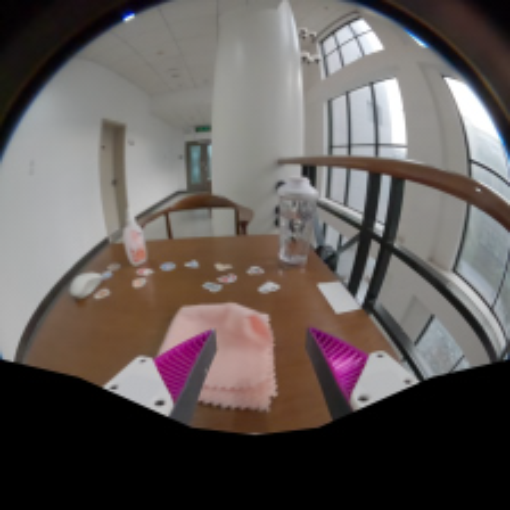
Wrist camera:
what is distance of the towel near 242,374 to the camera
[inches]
7.9 inches, roughly.
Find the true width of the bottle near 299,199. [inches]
The bottle near 299,199: about 2.6 inches.
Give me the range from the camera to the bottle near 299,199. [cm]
I'd say 39.3 centimetres.
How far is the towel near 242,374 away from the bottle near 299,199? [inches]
I'd say 13.2 inches.
